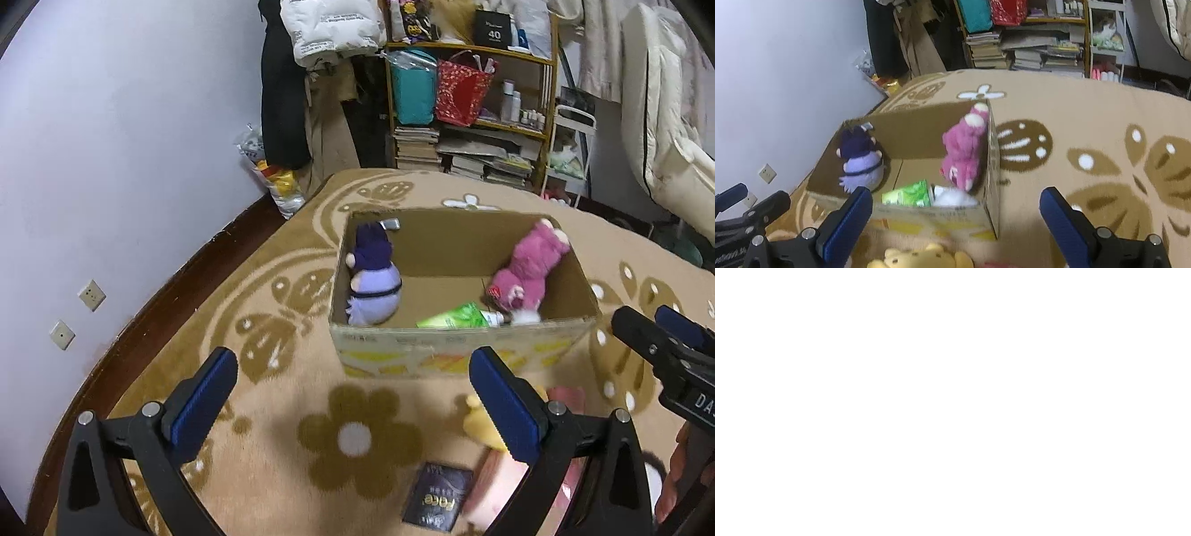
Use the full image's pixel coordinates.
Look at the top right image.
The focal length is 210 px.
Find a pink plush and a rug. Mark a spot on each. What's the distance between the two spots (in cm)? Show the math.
Pink plush: pixel (962, 152), depth ≈ 23.6 cm
Rug: pixel (1110, 121), depth ≈ 30.9 cm
Offset in the image plane ≈ 27.7 cm
Depth offset = 30.9 - 23.6 = 7.3 cm
Straight-line distance = sqrt(offset in the image plane^2 + depth offset^2) = sqrt(27.7^2 + 7.3^2) = 28.6 cm
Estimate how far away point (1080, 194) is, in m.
0.24
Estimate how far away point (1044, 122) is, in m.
0.36
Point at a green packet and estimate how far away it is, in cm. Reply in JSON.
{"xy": [908, 195], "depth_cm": 27.9}
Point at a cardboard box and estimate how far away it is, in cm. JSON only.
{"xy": [988, 220], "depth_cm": 18.1}
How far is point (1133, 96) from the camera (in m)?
0.34
